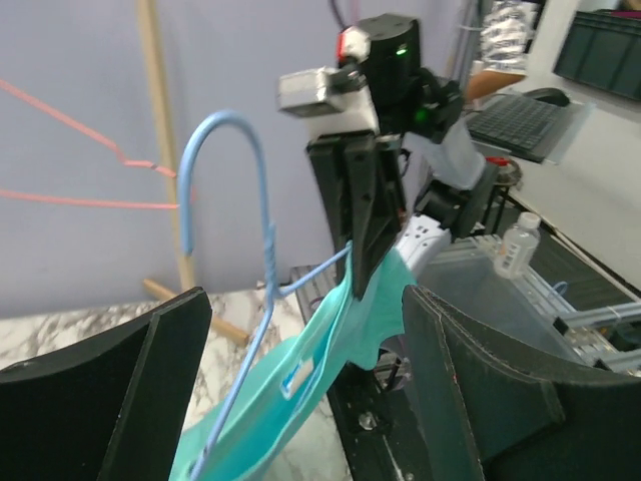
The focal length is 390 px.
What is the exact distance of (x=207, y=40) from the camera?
1.945 ft

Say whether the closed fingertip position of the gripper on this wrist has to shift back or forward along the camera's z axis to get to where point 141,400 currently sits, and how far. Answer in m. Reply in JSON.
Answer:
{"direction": "back", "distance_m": 0.057}

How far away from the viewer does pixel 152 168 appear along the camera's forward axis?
26.42 inches

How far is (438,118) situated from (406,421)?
46.9 centimetres

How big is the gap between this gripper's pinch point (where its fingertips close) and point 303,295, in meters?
0.71

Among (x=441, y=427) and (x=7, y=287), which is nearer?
(x=441, y=427)

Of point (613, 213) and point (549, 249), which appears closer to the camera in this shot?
point (613, 213)

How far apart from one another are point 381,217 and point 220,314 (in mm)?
539

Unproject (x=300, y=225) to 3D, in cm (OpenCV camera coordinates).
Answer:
(-5.0, -4.2, 84.4)

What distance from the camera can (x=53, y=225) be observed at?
0.70 m

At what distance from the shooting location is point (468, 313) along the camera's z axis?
83.9cm

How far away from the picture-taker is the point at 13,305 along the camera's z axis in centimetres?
77.2

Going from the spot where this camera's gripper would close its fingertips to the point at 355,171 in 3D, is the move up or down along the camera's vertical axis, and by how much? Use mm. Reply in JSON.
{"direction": "up", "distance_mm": 76}

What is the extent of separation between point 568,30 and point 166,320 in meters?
2.89

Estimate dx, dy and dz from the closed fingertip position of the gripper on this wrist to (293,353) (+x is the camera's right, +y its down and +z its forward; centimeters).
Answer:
(-1.3, 5.4, 11.7)

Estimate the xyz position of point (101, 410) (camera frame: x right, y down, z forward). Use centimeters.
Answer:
(-4.3, 3.2, 7.5)

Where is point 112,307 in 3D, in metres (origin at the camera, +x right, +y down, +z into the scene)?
(-0.423, 0.123, 0.780)

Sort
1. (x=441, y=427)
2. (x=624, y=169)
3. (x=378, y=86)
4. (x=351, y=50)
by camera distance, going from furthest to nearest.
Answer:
(x=624, y=169) > (x=378, y=86) > (x=351, y=50) > (x=441, y=427)

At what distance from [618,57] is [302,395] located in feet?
8.39

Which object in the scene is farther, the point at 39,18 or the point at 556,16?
the point at 556,16

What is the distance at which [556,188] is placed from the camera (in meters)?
2.58

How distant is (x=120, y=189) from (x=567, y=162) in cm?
264.4

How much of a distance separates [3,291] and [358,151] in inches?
31.67

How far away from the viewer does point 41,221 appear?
69.3 centimetres

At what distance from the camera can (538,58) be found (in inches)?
98.69

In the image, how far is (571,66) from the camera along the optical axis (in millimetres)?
2272

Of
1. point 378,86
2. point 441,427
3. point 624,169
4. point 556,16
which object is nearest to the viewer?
point 441,427
